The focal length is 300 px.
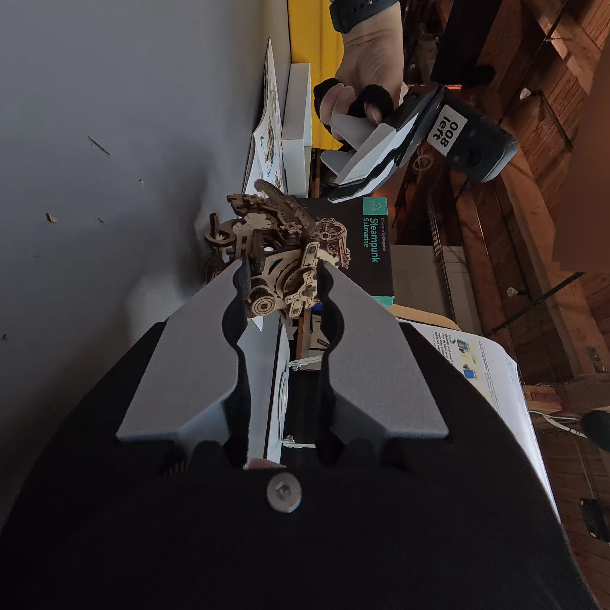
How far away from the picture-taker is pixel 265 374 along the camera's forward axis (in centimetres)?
39.1

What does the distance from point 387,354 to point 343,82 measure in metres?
0.317

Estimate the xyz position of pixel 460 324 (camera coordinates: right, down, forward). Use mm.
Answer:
(2437, 281, 4867)

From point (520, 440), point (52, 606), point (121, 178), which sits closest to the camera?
point (52, 606)

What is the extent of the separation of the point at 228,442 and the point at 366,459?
194mm

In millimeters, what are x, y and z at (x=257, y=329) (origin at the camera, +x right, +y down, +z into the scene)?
(-55, 26, 330)

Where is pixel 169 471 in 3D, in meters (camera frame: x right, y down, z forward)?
(-0.028, 0.034, 0.061)

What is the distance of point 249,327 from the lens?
293mm

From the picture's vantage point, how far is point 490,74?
4.302 m

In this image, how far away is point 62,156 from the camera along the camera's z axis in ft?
0.241

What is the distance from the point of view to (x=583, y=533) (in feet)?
10.374

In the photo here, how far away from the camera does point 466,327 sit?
190.25 inches

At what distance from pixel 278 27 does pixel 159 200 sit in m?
0.391

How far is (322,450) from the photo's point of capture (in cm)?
52.5

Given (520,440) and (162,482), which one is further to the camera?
(520,440)

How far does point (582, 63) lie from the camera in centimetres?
283.5

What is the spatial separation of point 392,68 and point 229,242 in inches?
9.66

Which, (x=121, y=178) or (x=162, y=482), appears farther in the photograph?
(x=121, y=178)

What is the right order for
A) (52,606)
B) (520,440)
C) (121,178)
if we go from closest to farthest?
(52,606), (121,178), (520,440)

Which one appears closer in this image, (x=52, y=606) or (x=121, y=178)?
(x=52, y=606)

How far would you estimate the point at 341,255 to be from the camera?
449 mm

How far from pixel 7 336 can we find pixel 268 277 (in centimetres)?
9.7
